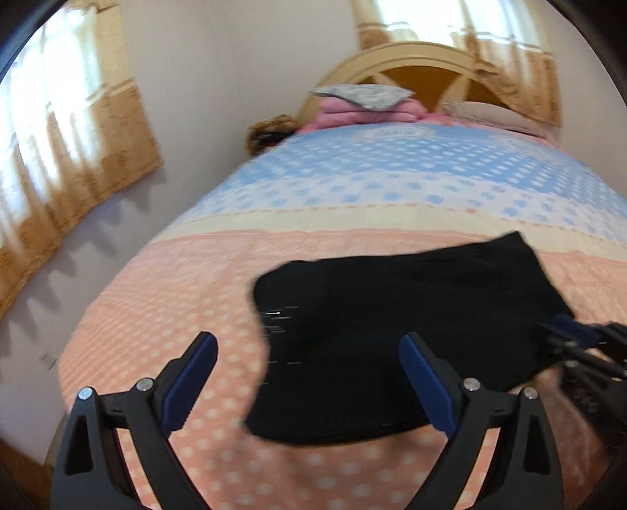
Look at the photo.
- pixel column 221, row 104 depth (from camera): 149.3 centimetres
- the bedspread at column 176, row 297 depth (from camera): 27.7 centimetres
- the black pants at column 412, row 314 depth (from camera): 16.2 centimetres
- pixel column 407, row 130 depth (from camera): 77.5 centimetres
